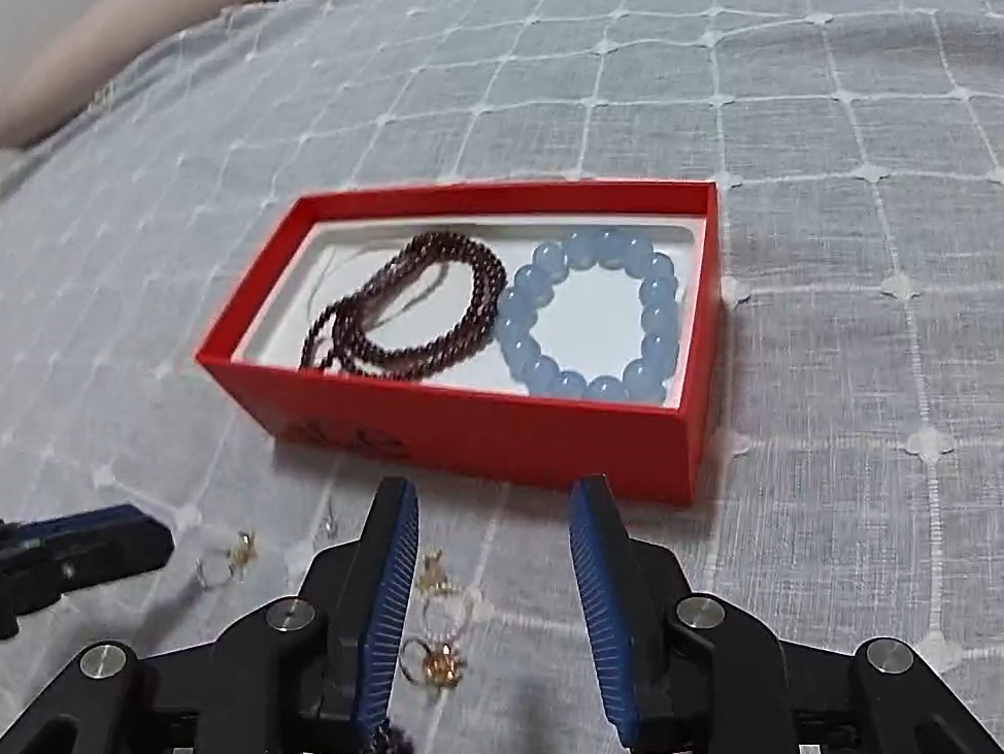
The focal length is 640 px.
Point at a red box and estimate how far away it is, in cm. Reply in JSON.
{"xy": [512, 436], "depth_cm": 18.6}
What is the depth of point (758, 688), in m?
0.062
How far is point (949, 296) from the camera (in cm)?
20.0
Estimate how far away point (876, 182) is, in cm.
24.6
